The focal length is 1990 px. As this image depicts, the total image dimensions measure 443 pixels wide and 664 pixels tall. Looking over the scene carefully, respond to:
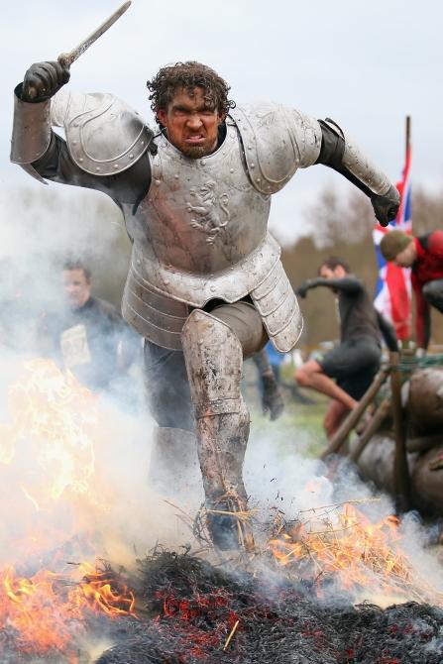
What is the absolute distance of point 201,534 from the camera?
813cm

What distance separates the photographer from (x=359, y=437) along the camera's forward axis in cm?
1565

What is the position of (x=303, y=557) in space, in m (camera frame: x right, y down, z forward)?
(0.33, 0.91, 8.05)

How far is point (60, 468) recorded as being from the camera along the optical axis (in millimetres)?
8547

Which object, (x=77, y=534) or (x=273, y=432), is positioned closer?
(x=77, y=534)

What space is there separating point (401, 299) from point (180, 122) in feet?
38.3

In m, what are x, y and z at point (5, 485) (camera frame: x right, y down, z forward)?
(-0.91, 0.65, 8.40)

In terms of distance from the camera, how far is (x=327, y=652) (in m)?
6.75

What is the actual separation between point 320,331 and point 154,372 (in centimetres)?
4427

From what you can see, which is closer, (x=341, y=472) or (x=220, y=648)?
(x=220, y=648)

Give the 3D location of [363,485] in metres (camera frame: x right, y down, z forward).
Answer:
(1.02, 1.10, 14.29)

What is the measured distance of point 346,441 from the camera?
644 inches

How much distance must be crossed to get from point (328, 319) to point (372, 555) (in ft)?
148

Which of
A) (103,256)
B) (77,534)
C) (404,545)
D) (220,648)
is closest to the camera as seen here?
(220,648)

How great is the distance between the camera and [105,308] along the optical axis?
539 inches

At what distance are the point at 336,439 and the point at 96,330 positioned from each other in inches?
111

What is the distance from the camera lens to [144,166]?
7.94 metres

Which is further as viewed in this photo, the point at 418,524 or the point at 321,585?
the point at 418,524

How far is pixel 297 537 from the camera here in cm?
829

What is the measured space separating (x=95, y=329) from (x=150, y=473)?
12.5ft

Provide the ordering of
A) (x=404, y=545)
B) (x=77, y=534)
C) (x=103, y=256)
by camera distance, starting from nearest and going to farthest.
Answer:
1. (x=77, y=534)
2. (x=404, y=545)
3. (x=103, y=256)

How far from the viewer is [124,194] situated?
8.14 m

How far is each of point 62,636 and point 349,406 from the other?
9960 millimetres
